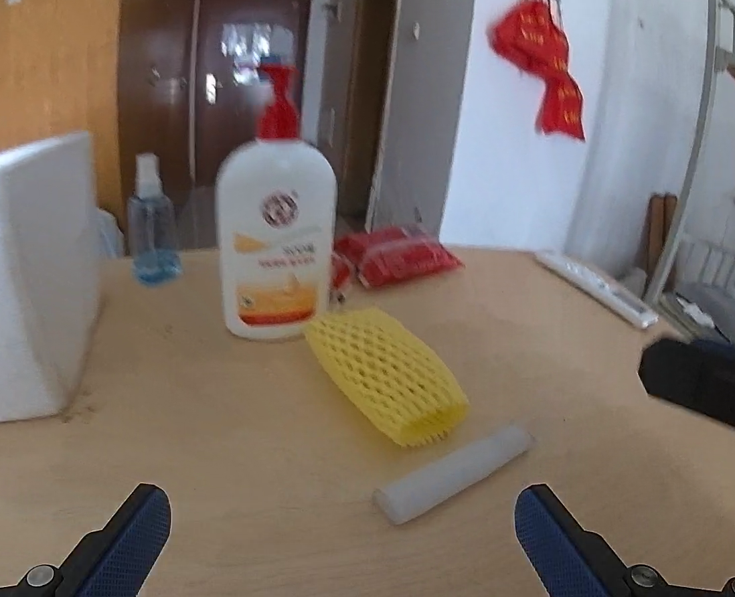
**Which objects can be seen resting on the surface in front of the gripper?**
There is a white pump bottle, a small spray bottle with blue liquid, a yellow foam net, a whitish stick, a red packet, a long thin white object and a white block-like object.

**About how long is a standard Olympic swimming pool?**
50 metres

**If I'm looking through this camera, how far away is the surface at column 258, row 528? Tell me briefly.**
Maybe 6.6 in.

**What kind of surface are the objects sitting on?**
They are sitting on a light wood-coloured tabletop.

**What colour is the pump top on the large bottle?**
The pump top is red.

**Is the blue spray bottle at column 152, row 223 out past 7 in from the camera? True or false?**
true

